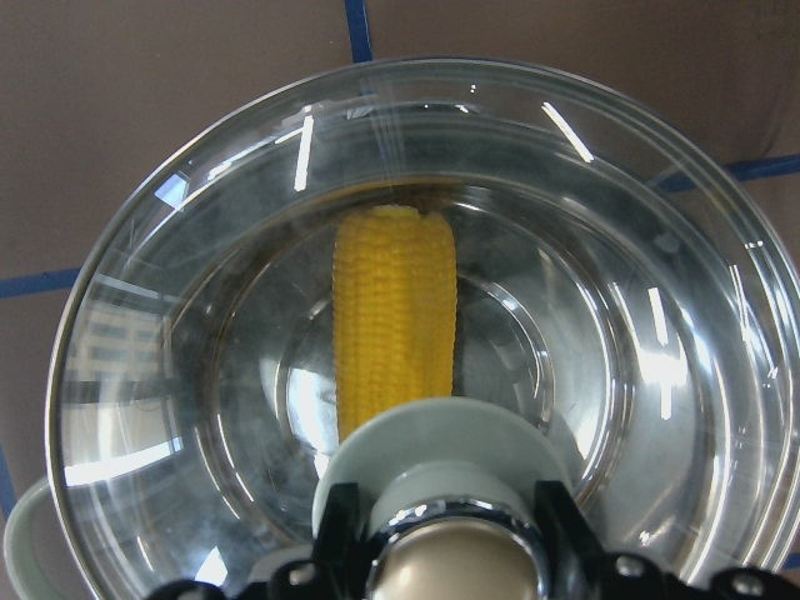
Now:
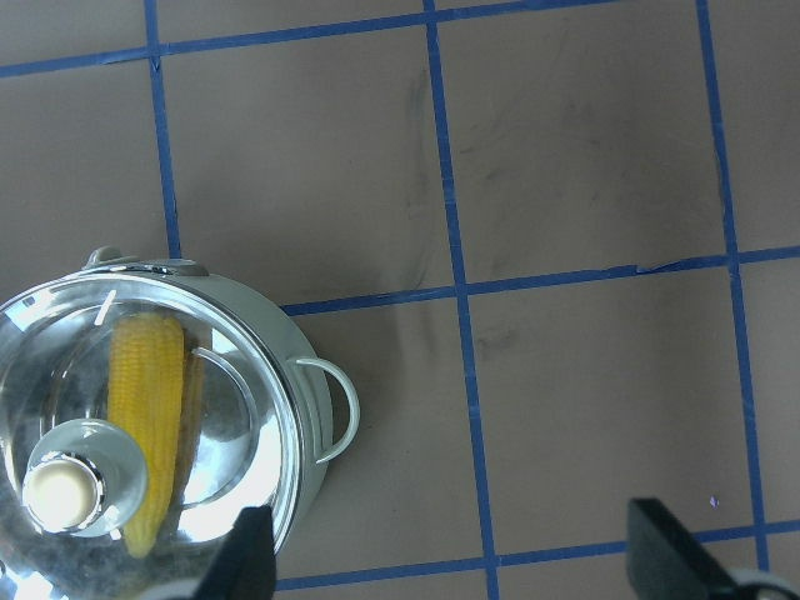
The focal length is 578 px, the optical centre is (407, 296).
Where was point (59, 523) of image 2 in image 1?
out of view
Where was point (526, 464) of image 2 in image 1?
out of view
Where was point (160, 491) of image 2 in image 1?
hidden
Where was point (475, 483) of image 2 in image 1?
out of view
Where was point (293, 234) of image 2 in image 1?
[568, 68]
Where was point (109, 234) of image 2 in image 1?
[258, 74]
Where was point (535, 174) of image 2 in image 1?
out of view
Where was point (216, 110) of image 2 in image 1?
out of view
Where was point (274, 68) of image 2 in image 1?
out of view
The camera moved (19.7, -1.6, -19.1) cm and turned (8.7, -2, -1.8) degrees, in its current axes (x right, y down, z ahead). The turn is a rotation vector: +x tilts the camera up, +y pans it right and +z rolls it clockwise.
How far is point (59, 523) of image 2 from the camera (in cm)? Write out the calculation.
Match in image 1: out of view, so can't triangulate
Estimated depth ≈ 30.9 cm
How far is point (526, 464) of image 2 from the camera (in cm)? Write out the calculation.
Match in image 1: out of view, so can't triangulate
Estimated depth ≈ 50.4 cm
